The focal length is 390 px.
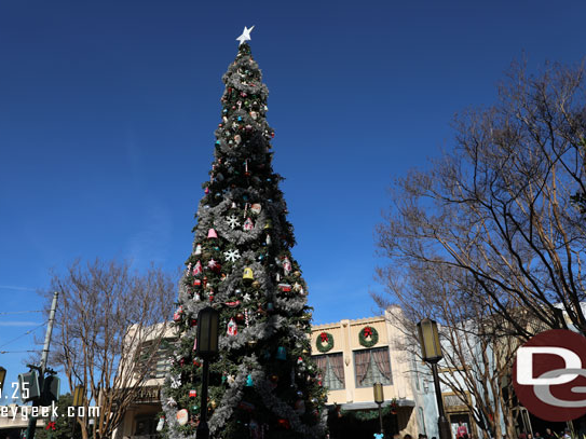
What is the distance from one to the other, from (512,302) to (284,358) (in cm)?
1072

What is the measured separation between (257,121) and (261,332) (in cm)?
611

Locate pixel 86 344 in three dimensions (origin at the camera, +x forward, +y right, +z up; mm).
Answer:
(14232, -7623, -4622)

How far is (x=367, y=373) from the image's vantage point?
79.6 ft

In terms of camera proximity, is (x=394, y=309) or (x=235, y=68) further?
(x=394, y=309)

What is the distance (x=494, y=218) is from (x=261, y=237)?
578 cm

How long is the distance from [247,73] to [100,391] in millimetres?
12451

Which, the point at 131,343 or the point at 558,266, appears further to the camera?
the point at 131,343

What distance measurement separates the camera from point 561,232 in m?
9.13

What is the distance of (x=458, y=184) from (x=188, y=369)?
8.11 meters

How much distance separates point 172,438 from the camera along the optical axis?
26.2 ft

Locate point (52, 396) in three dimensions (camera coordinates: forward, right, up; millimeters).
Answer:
(8116, -5081, -3732)

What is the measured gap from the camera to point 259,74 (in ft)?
40.5

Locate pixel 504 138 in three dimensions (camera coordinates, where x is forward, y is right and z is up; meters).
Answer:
(9.43, 5.08, 1.95)

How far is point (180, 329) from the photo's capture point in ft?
30.1

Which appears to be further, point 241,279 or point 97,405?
point 97,405

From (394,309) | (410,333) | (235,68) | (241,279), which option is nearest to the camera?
(241,279)

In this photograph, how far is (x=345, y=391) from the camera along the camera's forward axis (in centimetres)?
2432

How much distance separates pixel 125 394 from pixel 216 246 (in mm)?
11137

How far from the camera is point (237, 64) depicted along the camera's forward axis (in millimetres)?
12254

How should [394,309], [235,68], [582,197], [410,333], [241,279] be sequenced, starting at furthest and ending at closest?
[394,309] → [410,333] → [235,68] → [241,279] → [582,197]

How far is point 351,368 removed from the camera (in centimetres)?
2472

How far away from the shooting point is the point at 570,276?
27.4ft
